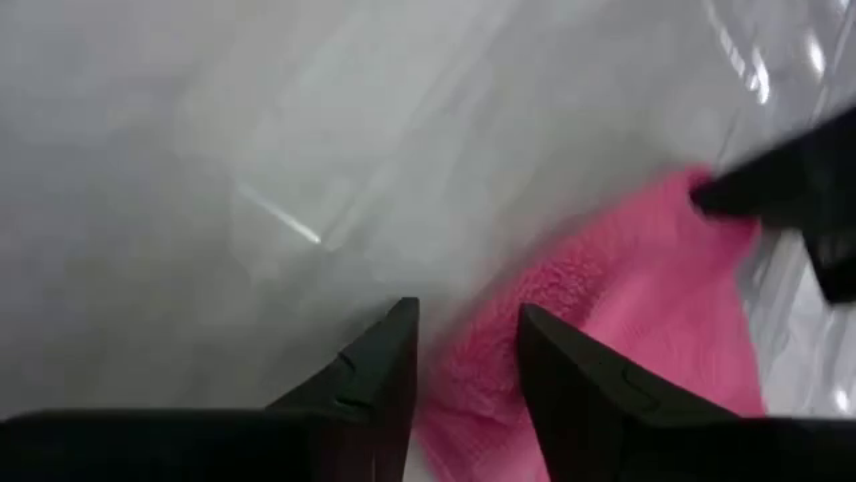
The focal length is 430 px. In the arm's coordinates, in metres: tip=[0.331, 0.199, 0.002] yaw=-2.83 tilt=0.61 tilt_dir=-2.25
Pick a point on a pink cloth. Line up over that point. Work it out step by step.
Pink cloth: pixel (629, 308)
Going straight down, the gripper lands at: (450, 309)
Gap right in the image ≈ 0.061 m
Gap up in the image ≈ -0.004 m
Image right, in the arm's axes = (cos(yaw), sin(yaw)) = (cos(-2.83), sin(-2.83)) = (-0.952, -0.307)
Image up, in the arm's axes = (-sin(yaw), cos(yaw)) = (0.307, -0.952)
Move = gap right × image right + gap up × image up = 0.061 × (-0.952, -0.307) + (-0.004) × (0.307, -0.952) = (-0.059, -0.015) m
New position = tip + move = (0.331, 0.199) + (-0.059, -0.015) = (0.272, 0.184) m
Distance to move = √((-0.059)² + (-0.015)²) = 0.061 m
Lined up before moving (within 0.02 m)? 0.061 ≥ 0.02, so no
